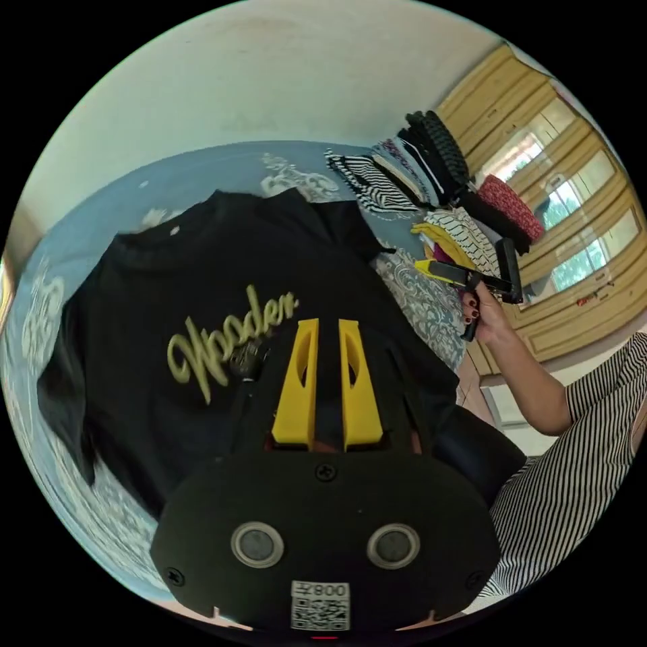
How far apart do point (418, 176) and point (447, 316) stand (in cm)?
69.4

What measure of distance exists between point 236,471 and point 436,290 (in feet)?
2.10

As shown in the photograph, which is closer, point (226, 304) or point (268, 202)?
point (226, 304)

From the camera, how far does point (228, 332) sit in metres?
0.28

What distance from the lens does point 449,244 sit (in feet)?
1.72

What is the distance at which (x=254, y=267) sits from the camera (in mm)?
331

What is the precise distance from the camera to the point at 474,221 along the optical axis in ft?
2.18

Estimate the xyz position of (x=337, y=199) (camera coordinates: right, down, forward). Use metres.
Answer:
(0.031, -0.397, 0.505)

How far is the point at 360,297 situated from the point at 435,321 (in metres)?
0.26

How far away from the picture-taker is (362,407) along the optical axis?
7.1 centimetres

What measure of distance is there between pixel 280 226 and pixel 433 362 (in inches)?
18.63

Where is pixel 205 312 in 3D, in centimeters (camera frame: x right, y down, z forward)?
(-20.1, -2.6, 27.4)

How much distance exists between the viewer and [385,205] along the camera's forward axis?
57.4 centimetres

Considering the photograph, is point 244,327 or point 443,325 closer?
point 244,327

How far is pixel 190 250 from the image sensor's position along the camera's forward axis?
0.29m

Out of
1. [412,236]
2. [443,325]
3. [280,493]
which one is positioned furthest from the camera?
[412,236]

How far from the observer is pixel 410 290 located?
489mm

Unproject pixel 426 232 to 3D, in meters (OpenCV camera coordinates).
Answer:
(0.344, -0.329, 0.552)

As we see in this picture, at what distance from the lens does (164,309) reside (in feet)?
0.81

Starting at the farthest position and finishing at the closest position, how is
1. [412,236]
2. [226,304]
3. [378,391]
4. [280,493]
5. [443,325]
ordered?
[412,236], [443,325], [226,304], [378,391], [280,493]

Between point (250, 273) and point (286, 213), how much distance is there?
188 millimetres

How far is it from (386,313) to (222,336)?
0.34 metres
